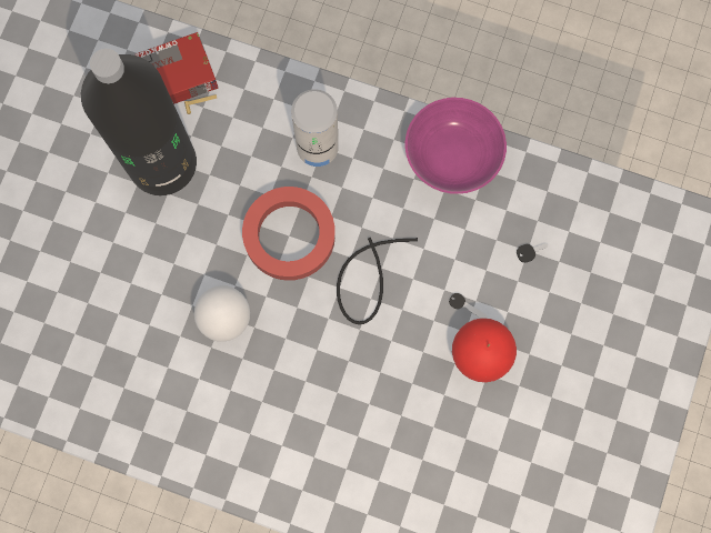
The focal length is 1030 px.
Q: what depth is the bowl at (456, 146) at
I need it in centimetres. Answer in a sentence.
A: From the viewpoint of this photo, the bowl at (456, 146) is 130 centimetres away.
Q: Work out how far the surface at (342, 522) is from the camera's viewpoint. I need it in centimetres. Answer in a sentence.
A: Relative to the camera, the surface at (342, 522) sits at a depth of 121 centimetres.
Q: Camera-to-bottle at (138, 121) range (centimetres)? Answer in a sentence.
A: In camera coordinates, the bottle at (138, 121) has a depth of 106 centimetres.
